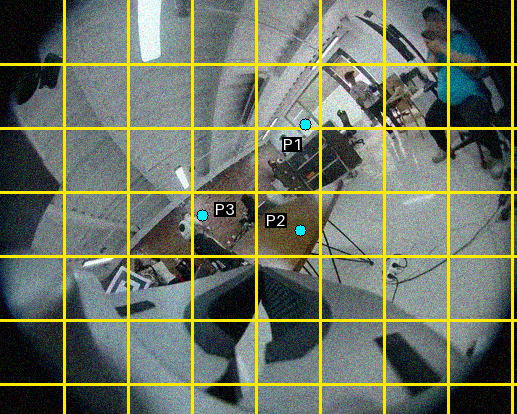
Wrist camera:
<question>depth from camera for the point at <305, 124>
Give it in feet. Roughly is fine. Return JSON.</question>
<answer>{"value_ft": 13}</answer>
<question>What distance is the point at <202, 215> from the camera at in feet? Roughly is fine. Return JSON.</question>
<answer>{"value_ft": 12}</answer>
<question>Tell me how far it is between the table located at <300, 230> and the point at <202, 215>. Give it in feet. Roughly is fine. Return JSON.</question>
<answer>{"value_ft": 12}</answer>
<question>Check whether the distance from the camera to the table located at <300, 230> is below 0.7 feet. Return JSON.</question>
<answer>{"value": false}</answer>
